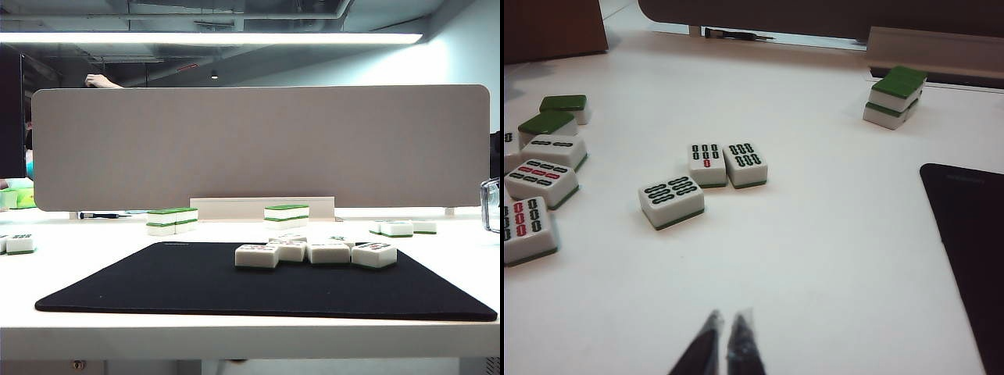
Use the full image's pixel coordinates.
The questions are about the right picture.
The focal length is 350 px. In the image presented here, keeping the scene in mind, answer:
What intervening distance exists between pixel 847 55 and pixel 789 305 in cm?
55.8

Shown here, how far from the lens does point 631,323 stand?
22.1cm

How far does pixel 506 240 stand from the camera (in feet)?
0.78

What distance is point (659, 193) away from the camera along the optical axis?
0.28 m

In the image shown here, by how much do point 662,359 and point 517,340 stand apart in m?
0.09

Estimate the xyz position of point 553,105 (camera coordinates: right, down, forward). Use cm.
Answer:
(-23.0, -9.2, 39.7)

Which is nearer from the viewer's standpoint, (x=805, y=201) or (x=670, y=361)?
(x=670, y=361)

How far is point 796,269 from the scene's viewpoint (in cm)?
26.0

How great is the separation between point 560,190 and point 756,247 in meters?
0.17

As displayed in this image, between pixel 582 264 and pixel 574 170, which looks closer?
pixel 582 264

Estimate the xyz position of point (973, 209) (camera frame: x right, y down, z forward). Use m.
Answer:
(0.193, 0.019, 0.323)

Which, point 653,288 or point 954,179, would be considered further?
point 954,179

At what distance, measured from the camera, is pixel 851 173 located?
0.36 meters

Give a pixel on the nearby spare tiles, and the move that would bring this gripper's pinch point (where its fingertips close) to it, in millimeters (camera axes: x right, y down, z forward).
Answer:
(703,176), offset (-42, -49, 224)

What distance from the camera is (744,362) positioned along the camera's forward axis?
0.256 ft

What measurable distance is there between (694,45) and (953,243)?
55.5 centimetres

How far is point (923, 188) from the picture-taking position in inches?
13.71

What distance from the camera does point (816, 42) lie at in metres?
0.72
